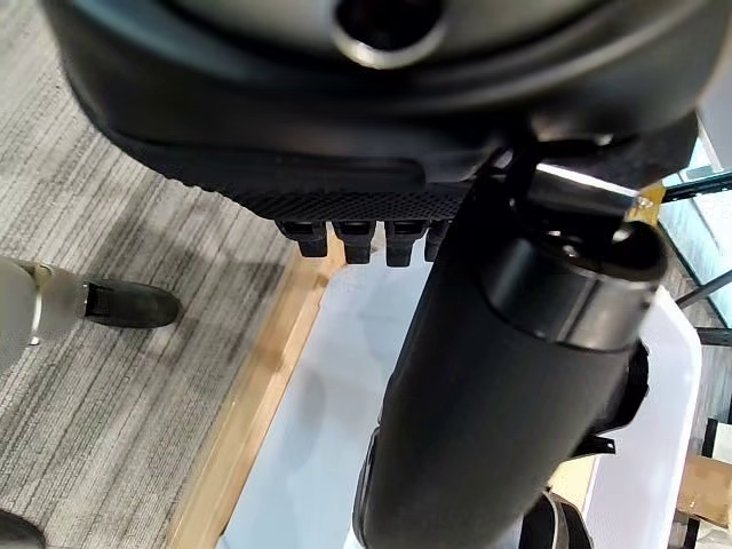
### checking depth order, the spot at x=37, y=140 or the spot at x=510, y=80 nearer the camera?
the spot at x=510, y=80

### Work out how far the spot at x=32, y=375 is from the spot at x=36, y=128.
~33.9 cm

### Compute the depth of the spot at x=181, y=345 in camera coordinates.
~55.1 cm

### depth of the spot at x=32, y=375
~46.7 cm

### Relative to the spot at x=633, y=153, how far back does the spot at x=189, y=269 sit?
~50.4 cm

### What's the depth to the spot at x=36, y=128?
~46.8 cm

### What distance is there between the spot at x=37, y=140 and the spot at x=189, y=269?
~25.5 cm

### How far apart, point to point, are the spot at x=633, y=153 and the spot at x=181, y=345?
~62.4 cm

